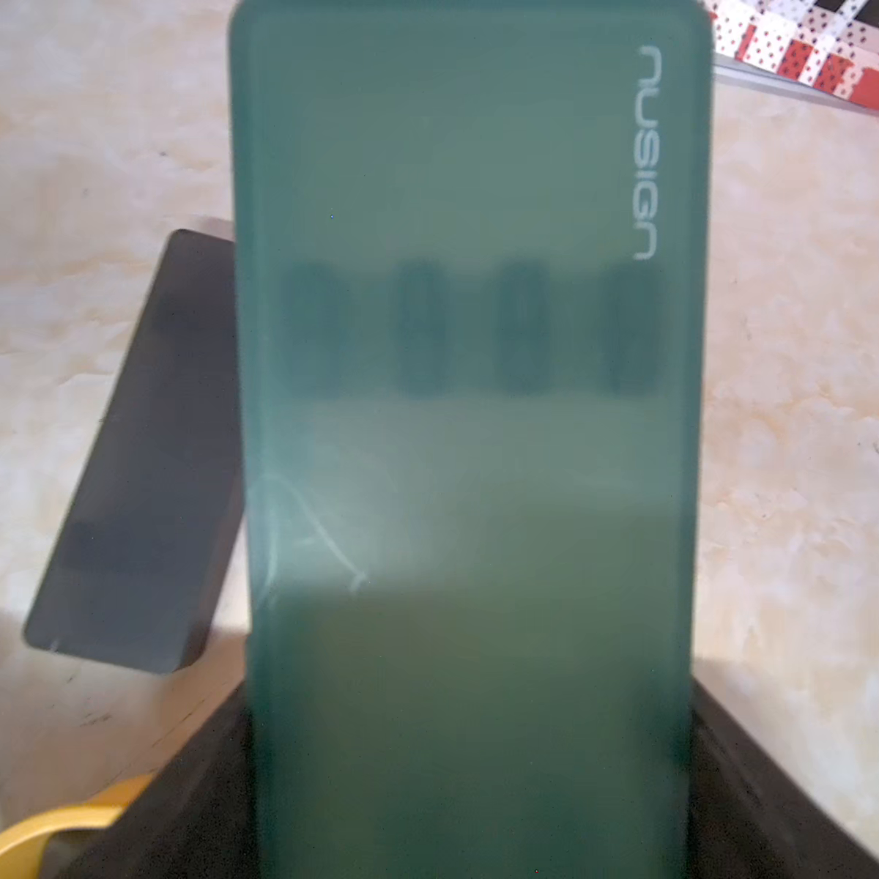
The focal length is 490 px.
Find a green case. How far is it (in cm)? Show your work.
Pixel: (473, 151)
Edge pixels: (244, 439), (698, 439)
Span in pixels = 698 − 244 = 454 px
Physical span ≈ 7.4 cm
Distance from the camera = focal length × physical span / span in pixels = 490 × 7.4 / 454 = 8.0 cm
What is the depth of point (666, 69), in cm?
7.4
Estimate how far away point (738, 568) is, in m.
0.28
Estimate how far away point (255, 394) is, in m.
0.08
